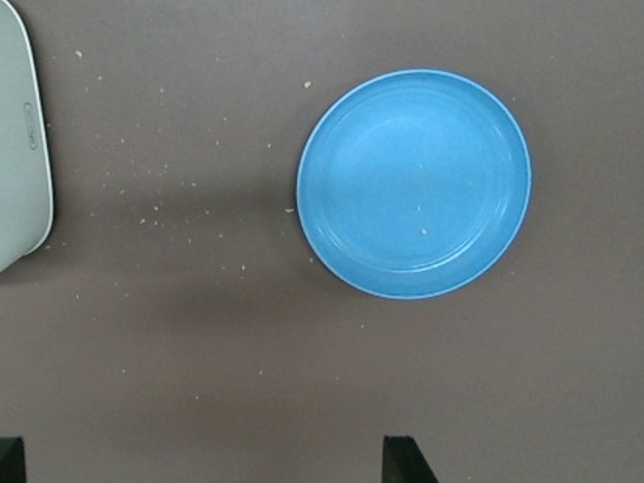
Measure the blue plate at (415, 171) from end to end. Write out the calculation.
True size ≈ 19.8 cm
Endpoints: (297, 183), (530, 183)
Size in pixels = 530 - 297 = 233 px
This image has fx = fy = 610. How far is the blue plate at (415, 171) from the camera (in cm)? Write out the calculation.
Distance = focal length · true size / size in pixels = 610 · 19.8 / 233 = 51.8 cm
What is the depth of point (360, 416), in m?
0.60
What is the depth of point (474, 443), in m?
0.60
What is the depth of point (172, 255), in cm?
55.9
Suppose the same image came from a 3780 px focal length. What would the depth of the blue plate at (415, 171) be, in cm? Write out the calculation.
Distance = focal length · true size / size in pixels = 3780 · 19.8 / 233 = 321.2 cm
